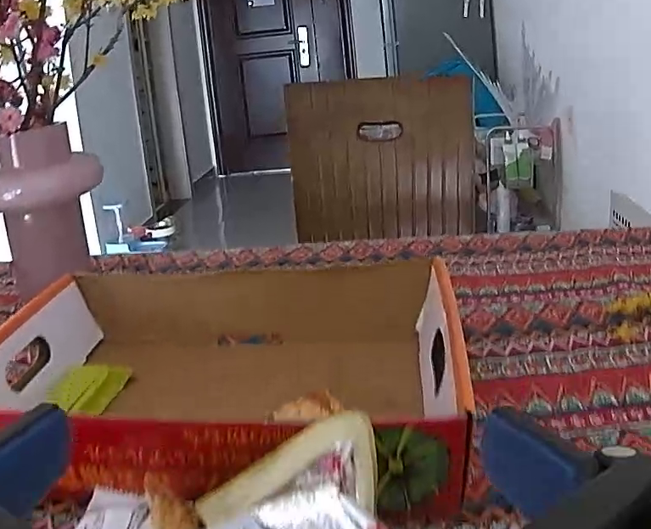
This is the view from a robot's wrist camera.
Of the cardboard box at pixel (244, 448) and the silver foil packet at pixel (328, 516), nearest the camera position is the silver foil packet.
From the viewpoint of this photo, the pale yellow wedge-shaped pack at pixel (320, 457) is 28cm away.
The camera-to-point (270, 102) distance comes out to 477cm.
